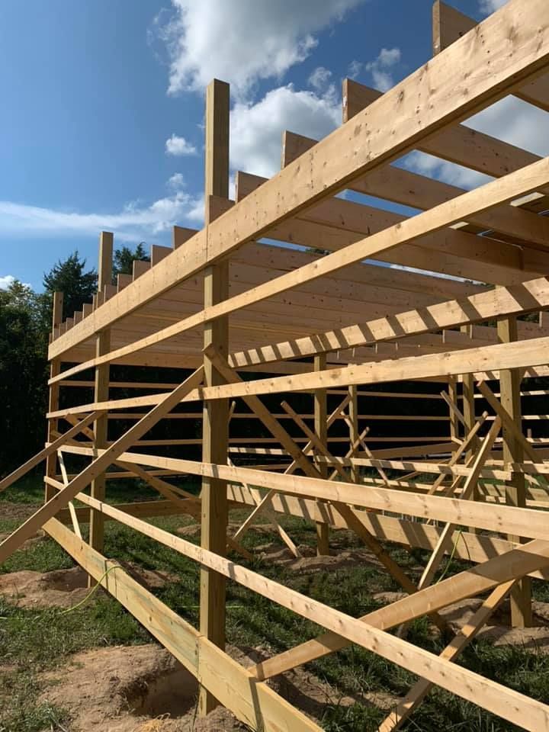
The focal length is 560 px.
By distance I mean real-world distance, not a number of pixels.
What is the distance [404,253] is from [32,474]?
1365 centimetres

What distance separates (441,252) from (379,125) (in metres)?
1.80

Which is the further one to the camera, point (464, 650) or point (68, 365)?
point (68, 365)

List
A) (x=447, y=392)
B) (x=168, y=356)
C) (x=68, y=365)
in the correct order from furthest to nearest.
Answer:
(x=68, y=365)
(x=447, y=392)
(x=168, y=356)

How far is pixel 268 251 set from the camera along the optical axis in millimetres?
4598

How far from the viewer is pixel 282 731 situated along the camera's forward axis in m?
2.84

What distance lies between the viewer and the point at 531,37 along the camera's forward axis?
176 cm

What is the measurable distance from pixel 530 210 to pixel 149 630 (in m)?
4.27

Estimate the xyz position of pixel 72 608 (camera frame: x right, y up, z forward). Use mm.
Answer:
(-1982, -2378, 5453)

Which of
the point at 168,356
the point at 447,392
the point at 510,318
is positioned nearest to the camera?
the point at 510,318

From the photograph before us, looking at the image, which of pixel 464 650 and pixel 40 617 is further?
pixel 40 617

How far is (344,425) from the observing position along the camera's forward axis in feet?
58.6

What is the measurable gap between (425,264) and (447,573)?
14.0 ft

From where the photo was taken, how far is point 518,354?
1.99 m

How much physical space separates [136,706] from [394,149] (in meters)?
3.79

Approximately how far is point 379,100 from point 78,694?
4.00 m

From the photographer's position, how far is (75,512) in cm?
761

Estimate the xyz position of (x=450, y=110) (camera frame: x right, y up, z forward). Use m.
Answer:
(0.64, 0.92, 2.02)

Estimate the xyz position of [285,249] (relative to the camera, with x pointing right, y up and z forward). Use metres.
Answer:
(0.09, 0.99, 4.73)

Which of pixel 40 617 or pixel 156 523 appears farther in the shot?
pixel 156 523

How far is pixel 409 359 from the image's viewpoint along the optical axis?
241cm

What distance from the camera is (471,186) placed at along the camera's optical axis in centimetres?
353

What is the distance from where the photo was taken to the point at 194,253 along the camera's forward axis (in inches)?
162
